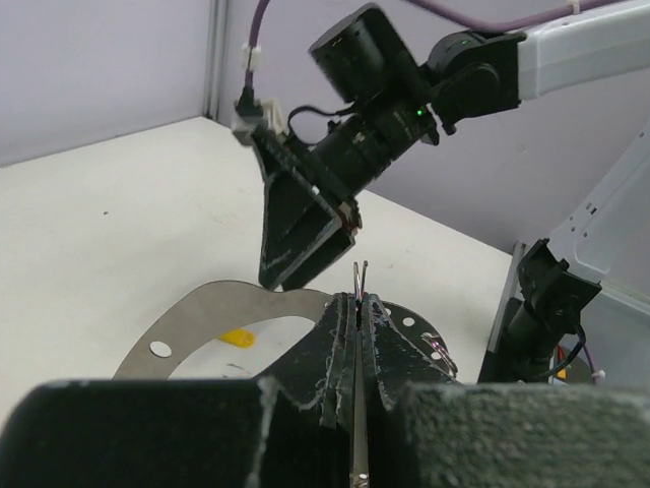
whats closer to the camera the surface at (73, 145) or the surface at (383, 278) the surface at (383, 278)
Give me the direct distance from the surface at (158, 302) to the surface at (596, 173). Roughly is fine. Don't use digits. twenty-eight inches
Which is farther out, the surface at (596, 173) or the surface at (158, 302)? the surface at (596, 173)
